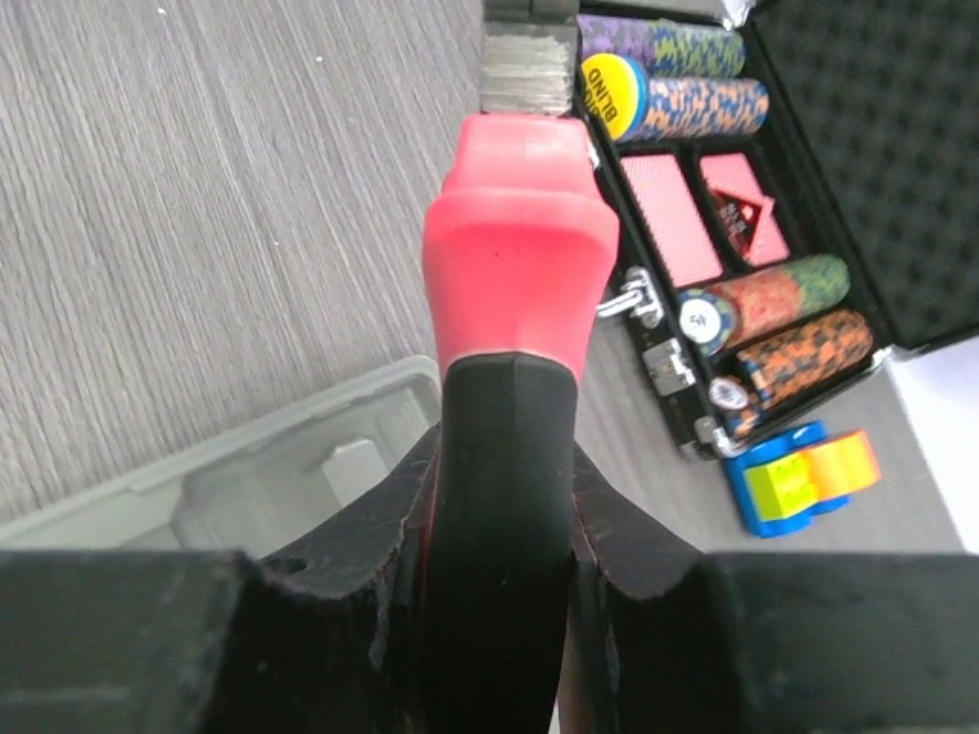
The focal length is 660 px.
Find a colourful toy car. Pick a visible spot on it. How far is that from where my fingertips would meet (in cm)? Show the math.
Where the fingertips would meet: pixel (499, 444), depth: about 14.9 cm
Colourful toy car: pixel (799, 474), depth: about 39.1 cm
Forward = object depth - fingertip depth = 39.1 - 14.9 = 24.2 cm
Right of the fingertips: about 17.3 cm
Down from the fingertips: about 4.6 cm
Distance = sqrt(forward^2 + right^2 + down^2) = sqrt(24.2^2 + 17.3^2 + 4.6^2) = 30.1 cm
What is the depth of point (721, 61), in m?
0.48
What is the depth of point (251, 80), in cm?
31.7
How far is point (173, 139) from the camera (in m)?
0.29
